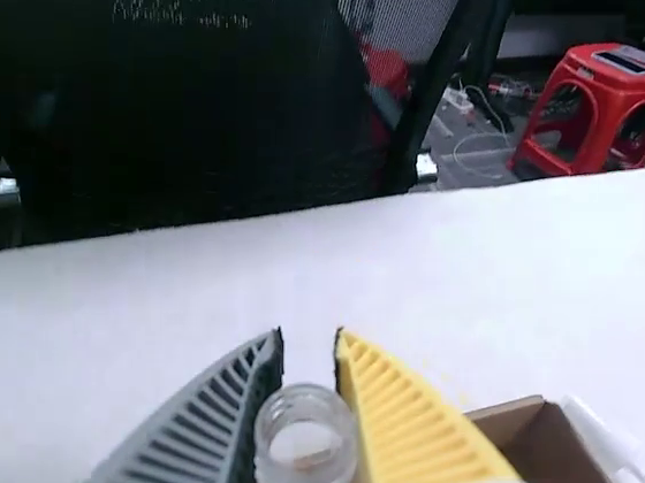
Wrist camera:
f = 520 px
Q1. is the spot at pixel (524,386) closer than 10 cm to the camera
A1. no

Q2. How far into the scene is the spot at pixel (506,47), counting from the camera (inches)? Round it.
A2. 85 in

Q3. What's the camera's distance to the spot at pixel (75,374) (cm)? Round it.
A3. 31 cm

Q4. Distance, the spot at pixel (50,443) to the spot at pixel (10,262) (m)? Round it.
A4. 0.16 m

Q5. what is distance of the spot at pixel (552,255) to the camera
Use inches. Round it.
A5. 16 in

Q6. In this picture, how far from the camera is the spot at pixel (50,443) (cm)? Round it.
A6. 28 cm

